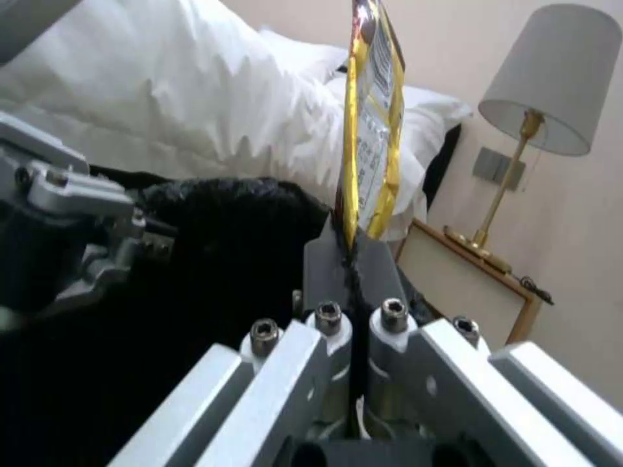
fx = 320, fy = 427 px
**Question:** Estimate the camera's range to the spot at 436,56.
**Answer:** 1.484 m

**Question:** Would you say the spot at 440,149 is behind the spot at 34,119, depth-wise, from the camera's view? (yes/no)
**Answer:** Yes

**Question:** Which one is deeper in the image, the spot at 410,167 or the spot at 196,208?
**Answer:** The spot at 410,167

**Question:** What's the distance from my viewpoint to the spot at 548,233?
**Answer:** 1.172 m

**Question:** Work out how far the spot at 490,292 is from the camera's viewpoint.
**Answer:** 0.899 m

